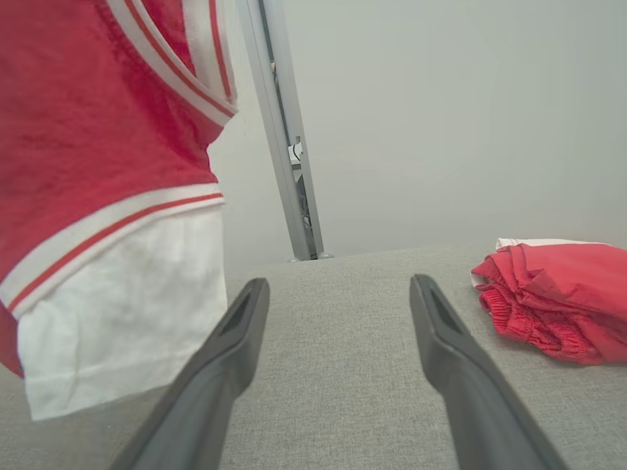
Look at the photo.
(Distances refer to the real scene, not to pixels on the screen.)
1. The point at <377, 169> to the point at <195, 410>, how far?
690 mm
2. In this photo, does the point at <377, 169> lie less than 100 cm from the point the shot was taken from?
yes
